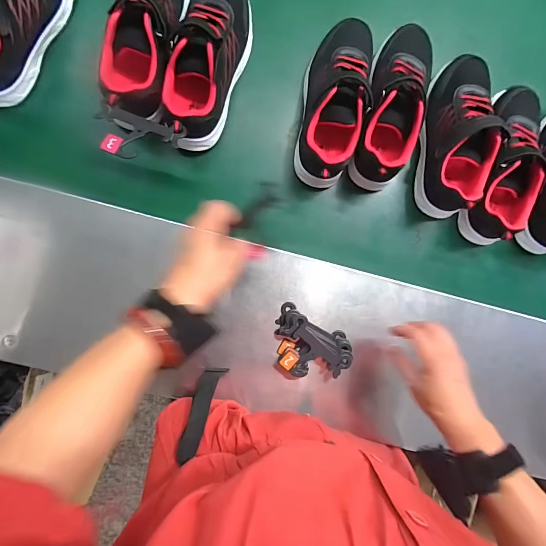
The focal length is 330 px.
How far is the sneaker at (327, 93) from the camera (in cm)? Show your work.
Edges: (346, 18), (324, 189)
Physical size parallel to the image plane ≈ 24.3 cm
Apparent size = √((346 - 324)² + (189 - 18)²) = 172 px
Distance = focal length × physical size / apparent size = 330 × 24.3 / 172 = 46.6 cm
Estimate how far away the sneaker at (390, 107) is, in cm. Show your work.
Edges: (414, 23), (372, 192)
Physical size parallel to the image plane ≈ 24.6 cm
Apparent size = √((414 - 372)² + (192 - 23)²) = 174 px
Distance = focal length × physical size / apparent size = 330 × 24.6 / 174 = 46.7 cm
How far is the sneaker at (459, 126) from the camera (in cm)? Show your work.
Edges: (475, 55), (443, 219)
Physical size parallel to the image plane ≈ 23.9 cm
Apparent size = √((475 - 443)² + (219 - 55)²) = 167 px
Distance = focal length × physical size / apparent size = 330 × 23.9 / 167 = 47.2 cm
